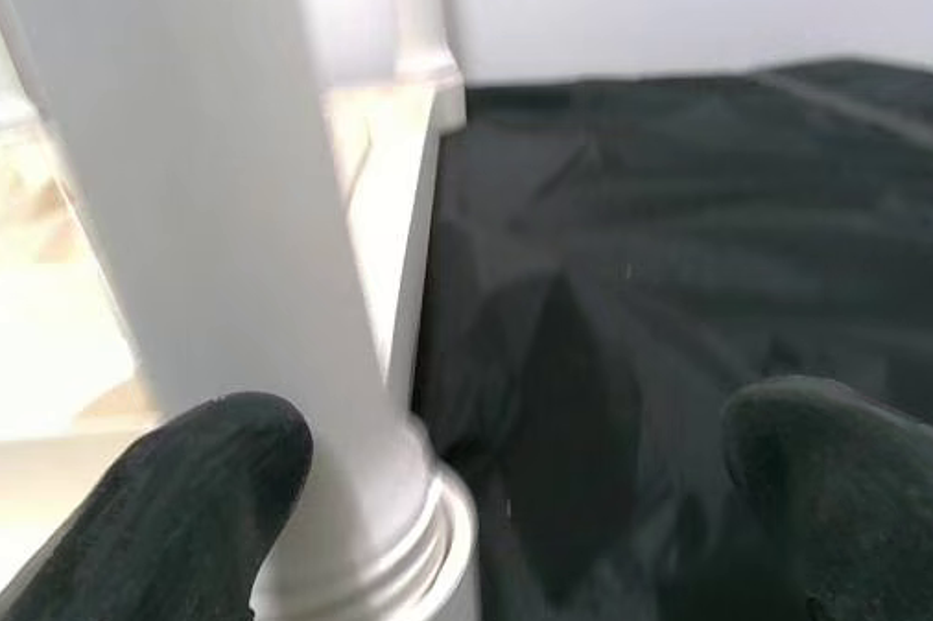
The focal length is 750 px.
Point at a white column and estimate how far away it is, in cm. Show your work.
Pixel: (425, 58)
Edges: (395, 24), (444, 15)
Span in the image = sqrt((444 - 395)**2 + (24 - 15)**2) = 50 px
Real span ~ 3.4 cm
Distance = focal length * real span / span in the image = 750 * 3.4 / 50 = 51.0 cm
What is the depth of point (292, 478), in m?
0.095
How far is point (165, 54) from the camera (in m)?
0.091
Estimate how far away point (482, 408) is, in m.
0.240
